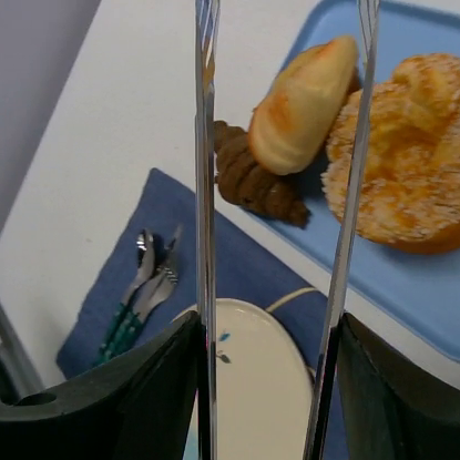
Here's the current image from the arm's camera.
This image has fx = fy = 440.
What is the projected distance from the fingertips to the round plate located at [264, 394] along the approach direction in centimetres? Answer: 7.7 cm
Approach-axis distance from fingertips to the orange-white bun located at [292, 122], please. Report lengths in centimetres. Answer: 17.8 cm
Compared with the jaws, is the round plate located at [264, 394] on the left or the right? Answer: Left
